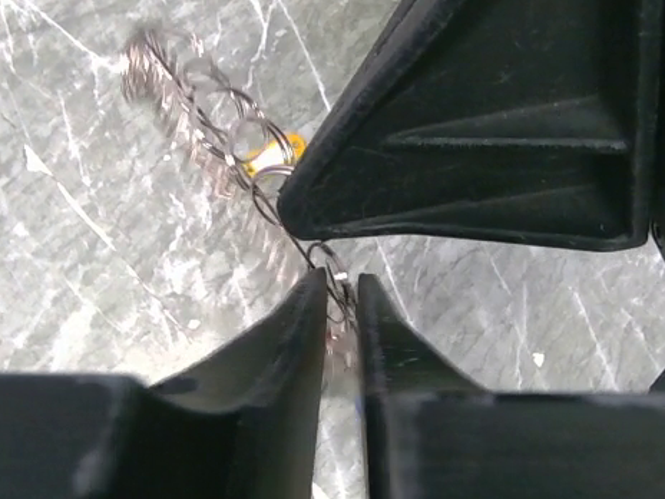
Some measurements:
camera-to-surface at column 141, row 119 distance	0.414 metres
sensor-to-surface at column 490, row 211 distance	0.121 metres
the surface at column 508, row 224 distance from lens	0.119 metres
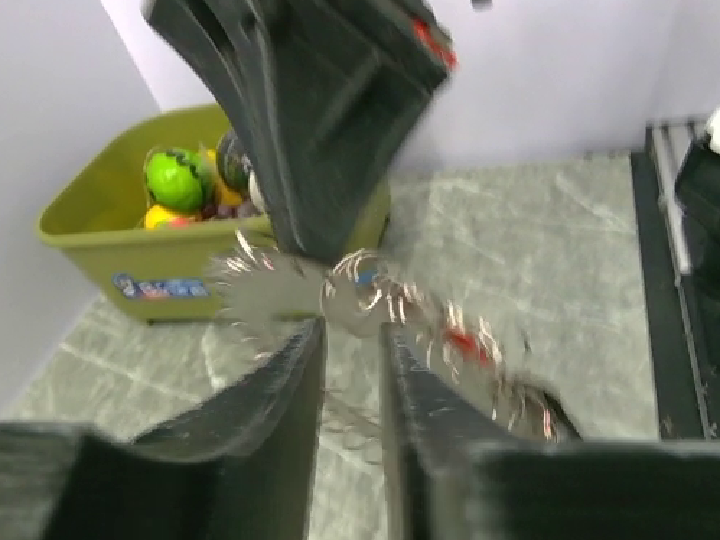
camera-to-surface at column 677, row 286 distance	0.534 metres
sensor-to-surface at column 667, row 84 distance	0.683 metres
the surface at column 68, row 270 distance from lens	0.766 metres
